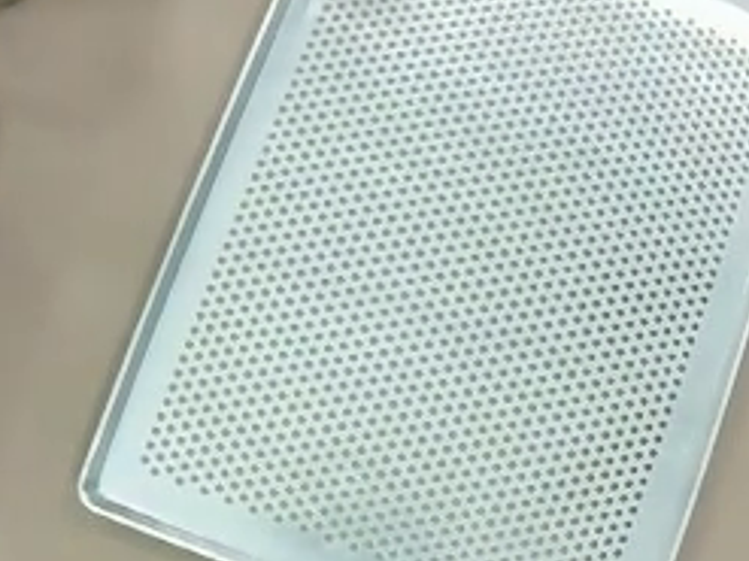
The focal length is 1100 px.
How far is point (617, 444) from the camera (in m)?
0.576
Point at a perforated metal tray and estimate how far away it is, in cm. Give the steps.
Location: (423, 389)
Edges: (205, 165), (735, 367)
Size in the image = √((735 − 205)² + (367 − 165)²) = 567 px
Physical size ≈ 30.8 cm
Depth = focal length × physical size ÷ size in the image = 1100 × 30.8 ÷ 567 = 59.8 cm
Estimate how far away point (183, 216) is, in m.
0.569
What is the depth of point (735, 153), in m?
0.591
